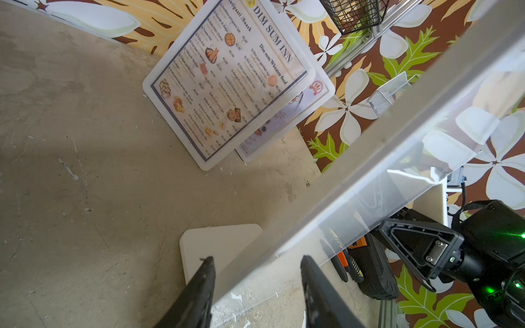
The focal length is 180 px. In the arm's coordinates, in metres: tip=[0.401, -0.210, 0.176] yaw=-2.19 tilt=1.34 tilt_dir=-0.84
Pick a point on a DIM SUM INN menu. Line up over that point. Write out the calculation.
DIM SUM INN menu: pixel (227, 82)
Going straight down, the gripper lands at: (147, 309)
Offset right in the image ≈ -0.031 m (as if seen from straight overhead; perspective puts the point's pixel right of the landing spot)
Offset up in the image ≈ 0.231 m
Image right, in the arm's axes = (cos(yaw), sin(yaw)) = (cos(-2.19), sin(-2.19)) = (-0.580, -0.814)
Image up, in the arm's axes = (-sin(yaw), cos(yaw)) = (0.814, -0.580)
Move = offset right × image right + offset up × image up = -0.031 × (-0.580, -0.814) + 0.231 × (0.814, -0.580) = (0.206, -0.109) m
Goal = tip + move = (0.401, -0.210) + (0.206, -0.109) = (0.607, -0.319) m
Distance to move = √(0.206² + (-0.109)²) = 0.233 m
Lined up already (within 0.02 m)? 0.233 ≥ 0.02, so no
